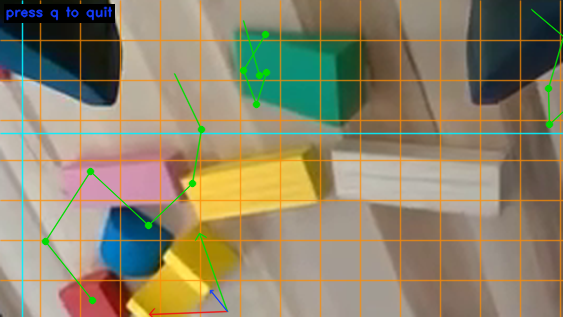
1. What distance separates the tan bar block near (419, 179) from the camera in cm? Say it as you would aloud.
twenty-eight centimetres
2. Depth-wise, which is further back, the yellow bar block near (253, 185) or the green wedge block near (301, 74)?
the yellow bar block
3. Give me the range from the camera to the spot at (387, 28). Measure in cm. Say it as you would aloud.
twenty-seven centimetres
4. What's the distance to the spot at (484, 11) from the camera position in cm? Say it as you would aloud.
ten centimetres
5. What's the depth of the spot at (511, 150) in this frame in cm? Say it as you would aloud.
twenty-seven centimetres
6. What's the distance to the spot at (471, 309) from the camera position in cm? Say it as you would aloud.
thirty-one centimetres
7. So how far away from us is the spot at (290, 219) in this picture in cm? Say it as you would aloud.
thirty-four centimetres
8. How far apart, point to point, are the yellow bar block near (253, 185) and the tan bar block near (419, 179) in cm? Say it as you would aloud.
eight centimetres
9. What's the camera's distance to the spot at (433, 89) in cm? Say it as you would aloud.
twenty-seven centimetres
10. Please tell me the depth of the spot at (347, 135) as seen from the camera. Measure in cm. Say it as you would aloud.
thirty centimetres
